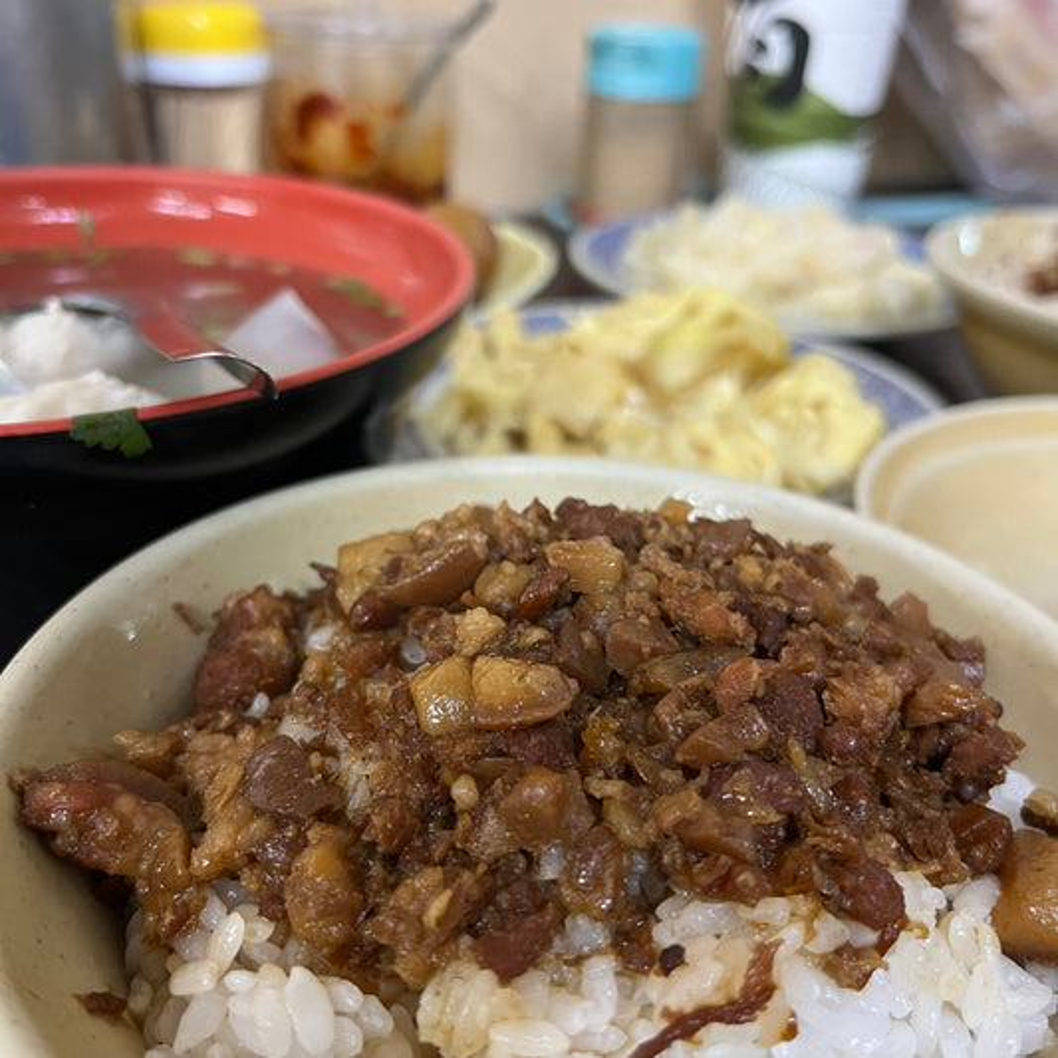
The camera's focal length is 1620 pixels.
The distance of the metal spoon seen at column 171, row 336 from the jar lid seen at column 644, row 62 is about 32.9 cm.
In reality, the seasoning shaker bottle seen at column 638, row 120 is 5.1 cm wide.
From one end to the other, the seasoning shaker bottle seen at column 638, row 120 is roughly 9.0 cm.
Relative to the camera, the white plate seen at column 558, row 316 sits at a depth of 61.8 cm.
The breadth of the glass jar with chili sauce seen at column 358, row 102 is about 9.3 cm.
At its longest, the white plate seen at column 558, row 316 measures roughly 19.7 cm.
